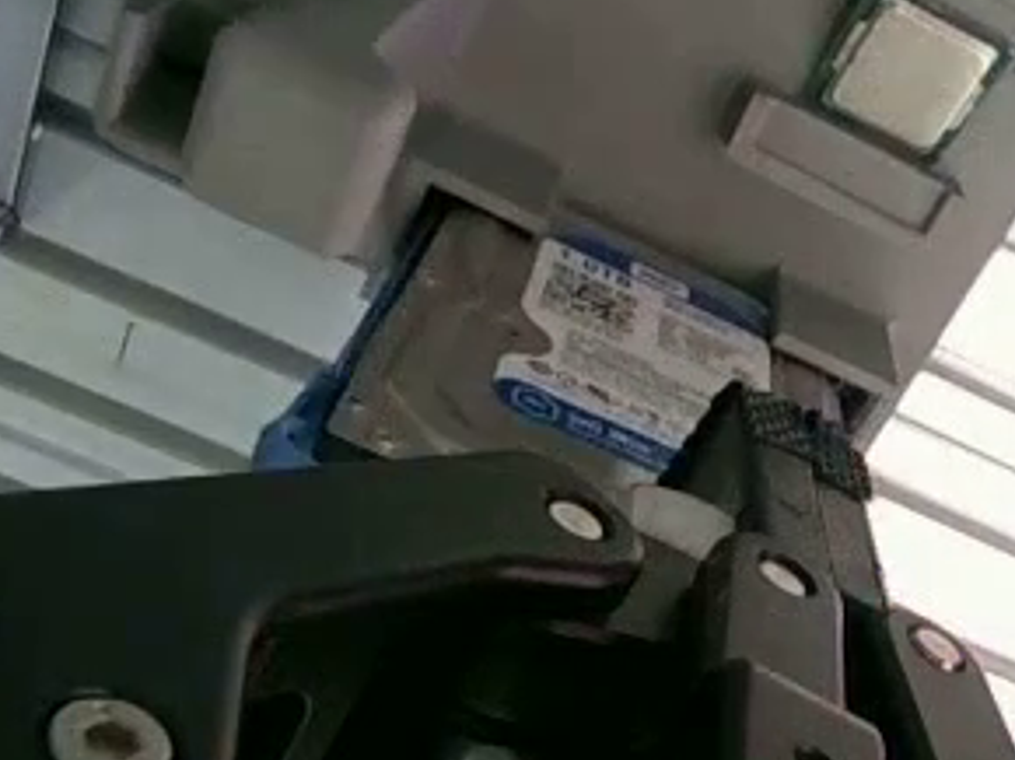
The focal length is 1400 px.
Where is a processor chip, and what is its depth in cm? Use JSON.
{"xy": [908, 78], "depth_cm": 32.5}
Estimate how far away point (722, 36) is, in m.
0.330
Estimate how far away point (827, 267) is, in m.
0.360
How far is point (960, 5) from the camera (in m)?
0.317
